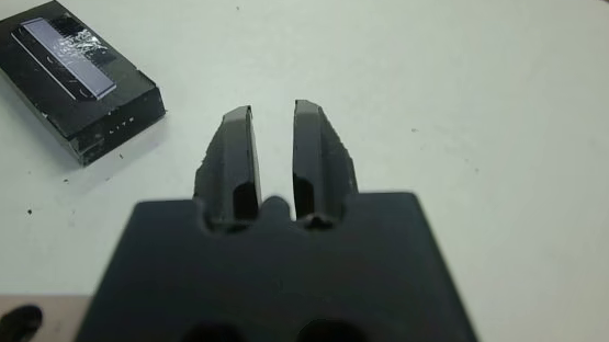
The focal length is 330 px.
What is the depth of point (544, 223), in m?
0.200
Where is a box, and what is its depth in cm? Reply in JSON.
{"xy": [89, 94], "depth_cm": 18.3}
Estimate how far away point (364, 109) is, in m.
0.241
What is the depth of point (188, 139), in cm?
20.2
